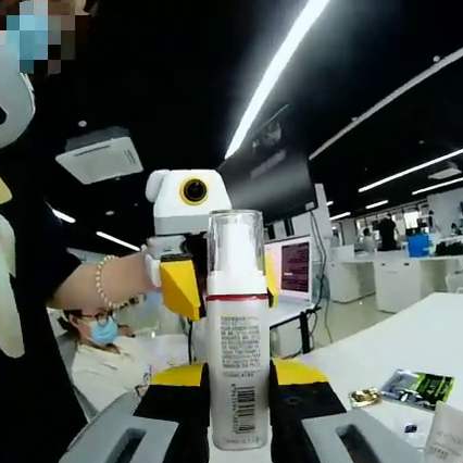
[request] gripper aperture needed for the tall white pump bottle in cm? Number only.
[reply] 2.7
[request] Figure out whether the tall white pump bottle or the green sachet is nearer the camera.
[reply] tall white pump bottle
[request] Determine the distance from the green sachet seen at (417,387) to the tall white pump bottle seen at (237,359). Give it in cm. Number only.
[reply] 48.7
